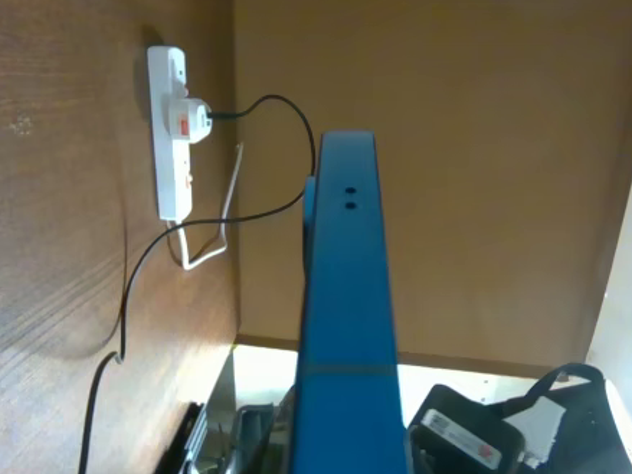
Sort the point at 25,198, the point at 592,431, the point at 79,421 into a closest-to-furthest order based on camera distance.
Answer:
the point at 592,431 → the point at 25,198 → the point at 79,421

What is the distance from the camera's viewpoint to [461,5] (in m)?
0.841

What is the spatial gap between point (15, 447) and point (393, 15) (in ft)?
2.767

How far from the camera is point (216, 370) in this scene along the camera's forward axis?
0.908 meters

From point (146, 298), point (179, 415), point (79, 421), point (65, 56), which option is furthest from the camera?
point (179, 415)

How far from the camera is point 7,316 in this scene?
341mm

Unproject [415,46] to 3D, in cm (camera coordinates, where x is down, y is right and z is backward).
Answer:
(-35.5, 18.7, -86.9)

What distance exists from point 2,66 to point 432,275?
0.832m

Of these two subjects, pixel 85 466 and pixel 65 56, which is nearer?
pixel 65 56

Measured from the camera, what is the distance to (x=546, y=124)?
87.8 centimetres

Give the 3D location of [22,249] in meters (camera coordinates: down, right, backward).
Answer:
(0.010, -0.215, -0.353)

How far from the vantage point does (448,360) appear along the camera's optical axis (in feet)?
3.403

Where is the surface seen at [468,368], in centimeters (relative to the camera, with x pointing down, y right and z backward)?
(29.6, 34.6, -103.3)

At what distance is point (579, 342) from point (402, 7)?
792 mm

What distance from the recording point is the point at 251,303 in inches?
42.97

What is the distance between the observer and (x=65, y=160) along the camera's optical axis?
1.310 feet

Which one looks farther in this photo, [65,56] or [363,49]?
[363,49]

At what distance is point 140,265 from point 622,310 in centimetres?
262.7

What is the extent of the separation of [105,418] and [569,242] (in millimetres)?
882

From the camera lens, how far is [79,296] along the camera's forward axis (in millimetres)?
430

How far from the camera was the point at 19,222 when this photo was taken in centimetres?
34.9

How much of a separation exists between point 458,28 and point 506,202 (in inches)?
13.63
